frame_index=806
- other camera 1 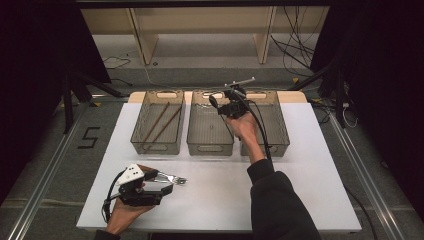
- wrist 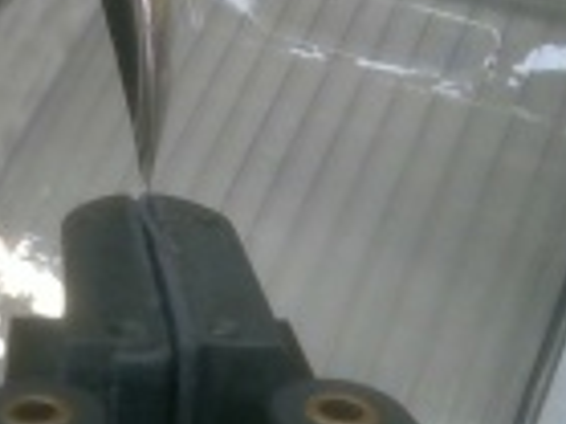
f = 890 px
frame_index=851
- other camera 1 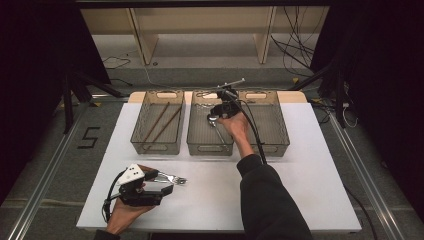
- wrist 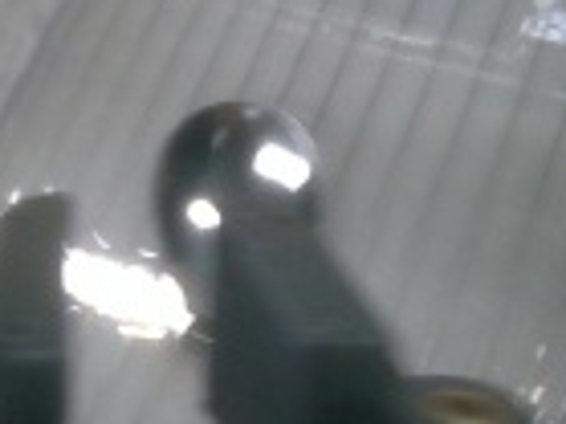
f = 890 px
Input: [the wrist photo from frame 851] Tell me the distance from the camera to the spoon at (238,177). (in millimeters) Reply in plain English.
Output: Looks like 203 millimetres.
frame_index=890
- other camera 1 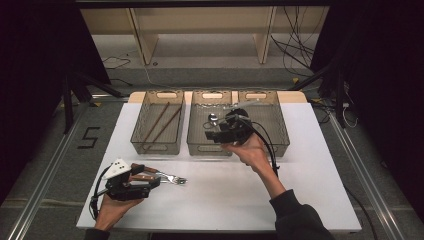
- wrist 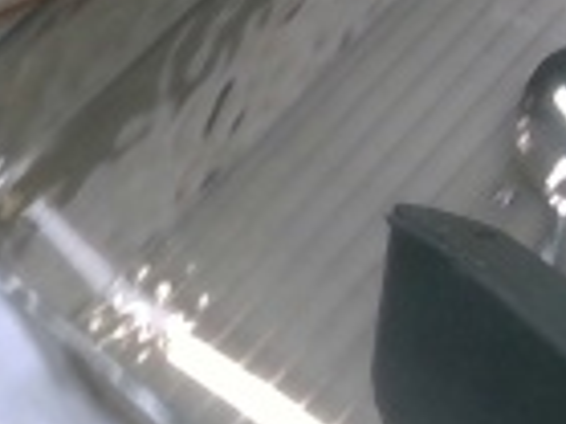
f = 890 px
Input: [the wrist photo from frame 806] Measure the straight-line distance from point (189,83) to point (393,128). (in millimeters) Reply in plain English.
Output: My estimate is 60 millimetres.
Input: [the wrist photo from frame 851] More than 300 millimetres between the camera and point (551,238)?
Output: No
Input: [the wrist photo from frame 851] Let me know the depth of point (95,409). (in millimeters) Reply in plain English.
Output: It's 199 millimetres away.
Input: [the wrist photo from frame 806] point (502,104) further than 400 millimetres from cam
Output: No
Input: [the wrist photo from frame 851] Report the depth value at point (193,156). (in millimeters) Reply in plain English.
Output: Depth: 207 millimetres.
